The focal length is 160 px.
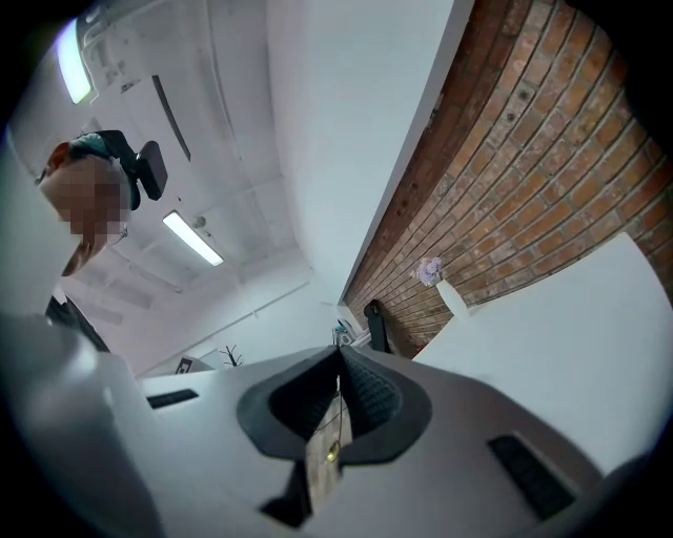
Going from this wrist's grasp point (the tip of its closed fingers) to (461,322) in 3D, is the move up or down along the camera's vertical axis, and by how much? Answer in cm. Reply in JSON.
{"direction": "down", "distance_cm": 20.7}

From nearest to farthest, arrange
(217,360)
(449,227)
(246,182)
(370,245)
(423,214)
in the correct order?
(449,227), (423,214), (370,245), (246,182), (217,360)

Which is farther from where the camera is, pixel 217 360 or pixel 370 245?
pixel 217 360

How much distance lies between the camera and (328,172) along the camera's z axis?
1030 mm

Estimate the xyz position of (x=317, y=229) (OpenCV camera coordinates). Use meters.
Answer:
(-0.249, -0.463, 1.858)

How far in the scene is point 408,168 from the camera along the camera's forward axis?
66.0 cm

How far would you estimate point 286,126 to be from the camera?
117.9cm

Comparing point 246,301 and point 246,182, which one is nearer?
point 246,182

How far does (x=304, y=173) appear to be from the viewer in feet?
4.563

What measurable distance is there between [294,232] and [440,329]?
3031 millimetres

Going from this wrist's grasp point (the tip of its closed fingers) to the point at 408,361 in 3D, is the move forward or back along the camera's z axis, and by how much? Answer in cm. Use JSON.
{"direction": "back", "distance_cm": 2.9}

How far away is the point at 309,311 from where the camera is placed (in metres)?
2.992

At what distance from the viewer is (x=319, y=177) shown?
3.872 ft

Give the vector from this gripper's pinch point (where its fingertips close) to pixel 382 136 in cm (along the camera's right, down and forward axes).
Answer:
(18.9, -59.7, 42.3)

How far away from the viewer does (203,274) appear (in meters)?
3.032

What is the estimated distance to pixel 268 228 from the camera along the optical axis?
9.386ft

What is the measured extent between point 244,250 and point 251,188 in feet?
4.644

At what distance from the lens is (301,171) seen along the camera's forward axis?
1.432 metres

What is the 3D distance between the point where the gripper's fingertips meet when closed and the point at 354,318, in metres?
3.003

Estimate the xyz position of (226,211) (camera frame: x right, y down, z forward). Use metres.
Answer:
(-1.699, -0.864, 2.061)

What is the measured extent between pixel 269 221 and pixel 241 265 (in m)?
1.350

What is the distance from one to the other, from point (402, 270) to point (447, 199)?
1.981ft

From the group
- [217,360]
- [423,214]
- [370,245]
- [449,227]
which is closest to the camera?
[449,227]

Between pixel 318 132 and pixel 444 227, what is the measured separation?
0.974 meters

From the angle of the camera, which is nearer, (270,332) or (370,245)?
(370,245)

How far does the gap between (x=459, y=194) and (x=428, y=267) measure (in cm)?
33.6

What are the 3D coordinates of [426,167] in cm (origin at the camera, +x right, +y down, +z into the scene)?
(39.1, -44.5, 57.9)
